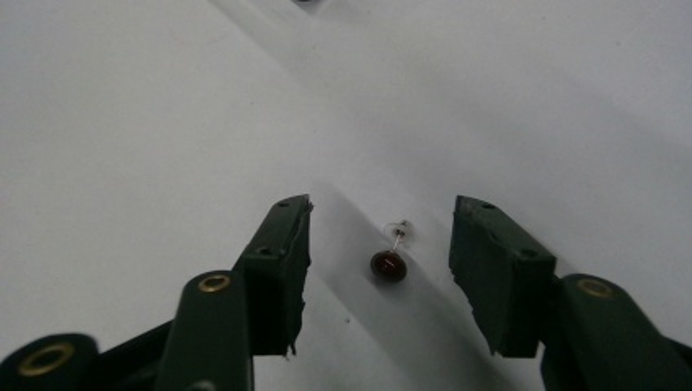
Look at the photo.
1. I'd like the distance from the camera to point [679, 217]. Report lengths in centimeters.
10 cm
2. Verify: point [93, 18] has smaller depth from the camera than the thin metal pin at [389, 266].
no
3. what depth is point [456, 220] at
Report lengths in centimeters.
9 cm
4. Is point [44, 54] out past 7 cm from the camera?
yes
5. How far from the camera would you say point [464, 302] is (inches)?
4 in
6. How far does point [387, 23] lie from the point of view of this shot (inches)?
6 in
